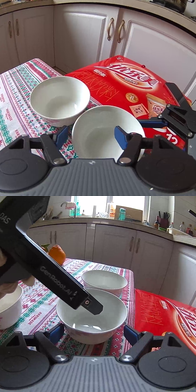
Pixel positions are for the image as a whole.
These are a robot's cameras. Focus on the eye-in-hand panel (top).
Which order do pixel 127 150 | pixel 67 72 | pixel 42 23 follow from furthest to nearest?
pixel 67 72 → pixel 42 23 → pixel 127 150

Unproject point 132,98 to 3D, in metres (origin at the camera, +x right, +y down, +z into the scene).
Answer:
(0.097, 0.002, 0.311)

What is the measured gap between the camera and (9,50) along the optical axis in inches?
24.59

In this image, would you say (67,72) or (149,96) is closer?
(149,96)

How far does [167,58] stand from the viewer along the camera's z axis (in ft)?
1.54

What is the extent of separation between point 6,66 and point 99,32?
77.9 centimetres

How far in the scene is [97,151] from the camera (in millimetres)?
162

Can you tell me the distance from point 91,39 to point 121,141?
2.380 feet

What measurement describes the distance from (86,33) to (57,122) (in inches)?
27.62

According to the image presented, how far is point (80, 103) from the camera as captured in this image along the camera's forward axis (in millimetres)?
223

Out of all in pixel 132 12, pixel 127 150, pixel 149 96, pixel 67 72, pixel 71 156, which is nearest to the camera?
pixel 127 150

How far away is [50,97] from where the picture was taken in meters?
0.22

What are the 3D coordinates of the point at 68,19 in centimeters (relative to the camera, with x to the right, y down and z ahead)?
(-21.8, -61.1, 69.5)

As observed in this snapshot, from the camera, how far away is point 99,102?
0.27m

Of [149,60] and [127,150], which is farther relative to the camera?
[149,60]

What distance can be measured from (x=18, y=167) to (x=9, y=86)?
308mm

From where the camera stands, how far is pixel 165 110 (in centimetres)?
16.9

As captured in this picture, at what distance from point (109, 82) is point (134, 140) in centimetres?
27.1

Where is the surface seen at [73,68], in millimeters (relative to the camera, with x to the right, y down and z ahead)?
(-219, -268, 968)

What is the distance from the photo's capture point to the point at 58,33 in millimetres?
845

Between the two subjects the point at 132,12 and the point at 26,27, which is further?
the point at 26,27

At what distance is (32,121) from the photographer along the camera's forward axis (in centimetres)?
19.8

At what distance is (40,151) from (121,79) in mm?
312
